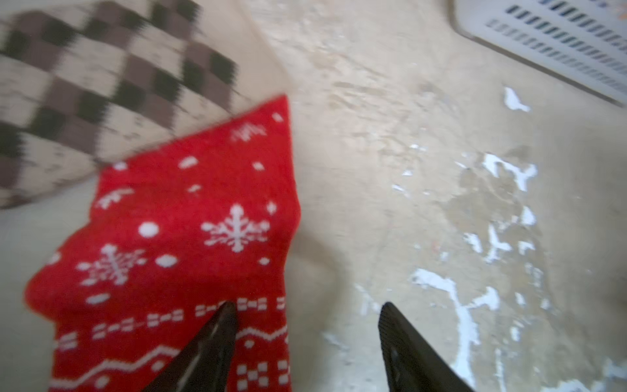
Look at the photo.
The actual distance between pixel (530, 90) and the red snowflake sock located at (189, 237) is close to 27.0 cm.
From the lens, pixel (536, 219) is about 16.0 cm away.
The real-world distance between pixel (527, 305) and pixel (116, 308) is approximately 22.3 cm.
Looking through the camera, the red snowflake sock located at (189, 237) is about 8.9 cm away.
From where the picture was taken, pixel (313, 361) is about 10.0 cm away.
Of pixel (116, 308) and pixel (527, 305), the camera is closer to pixel (116, 308).
